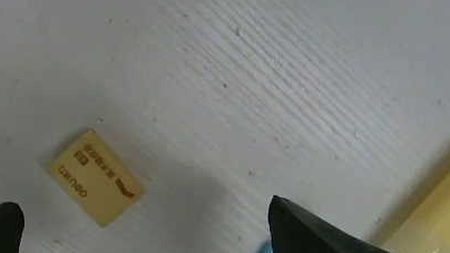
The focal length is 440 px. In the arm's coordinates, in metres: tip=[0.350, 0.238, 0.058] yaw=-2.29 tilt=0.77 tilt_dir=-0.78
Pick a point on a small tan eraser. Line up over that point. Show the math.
Small tan eraser: pixel (87, 169)
Spot straight below the gripper: (143, 198)
Offset right in the picture: about -0.021 m
Offset up in the picture: about 0.011 m
Picture right, in the arm's axes = (cos(yaw), sin(yaw)) = (cos(-2.29), sin(-2.29)) = (-0.659, -0.752)
Picture up, in the arm's axes = (-sin(yaw), cos(yaw)) = (0.752, -0.659)
Move = offset right * picture right + offset up * picture up = -0.021 * (-0.659, -0.752) + 0.011 * (0.752, -0.659) = (0.022, 0.009) m
New position = tip + move = (0.350, 0.238) + (0.022, 0.009) = (0.372, 0.247) m
Length of the move = sqrt(0.022^2 + 0.009^2) = 0.024 m
Lined up before moving (within 0.02 m)? 0.024 >= 0.02, so no
